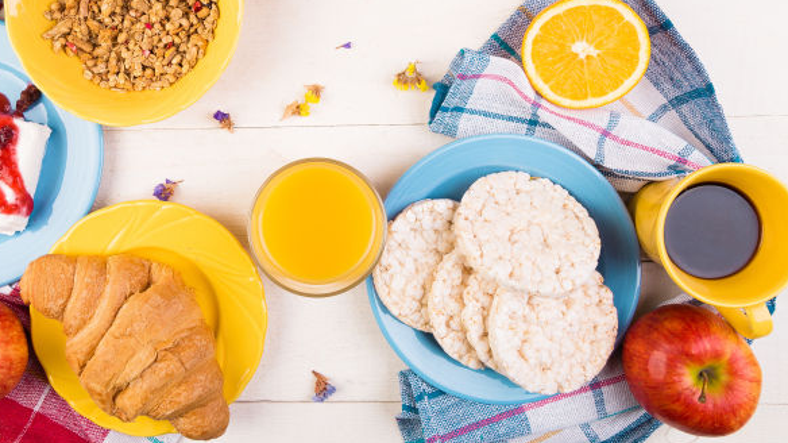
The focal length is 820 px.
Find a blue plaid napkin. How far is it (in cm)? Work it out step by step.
Location: (610, 131)
Opposite edges: (451, 64), (726, 123)
Apparent size = sqrt((726 - 451)^2 + (123 - 64)^2) = 281 px
True size: about 17.1 cm
Depth = focal length * true size / apparent size = 820 * 17.1 / 281 = 49.9 cm
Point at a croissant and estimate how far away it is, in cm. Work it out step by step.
Location: (134, 338)
Opposite edges: (42, 257), (226, 424)
Apparent size = sqrt((226 - 42)^2 + (424 - 257)^2) = 248 px
True size: about 14.0 cm
Depth = focal length * true size / apparent size = 820 * 14.0 / 248 = 46.3 cm
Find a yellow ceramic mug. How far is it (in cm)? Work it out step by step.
Location: (765, 259)
Opposite edges: (657, 181), (784, 287)
Apparent size = sqrt((784 - 657)^2 + (287 - 181)^2) = 165 px
True size: about 9.0 cm
Depth = focal length * true size / apparent size = 820 * 9.0 / 165 = 44.7 cm
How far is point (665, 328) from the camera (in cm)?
46.7
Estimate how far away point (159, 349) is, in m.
0.457
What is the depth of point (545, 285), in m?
0.448
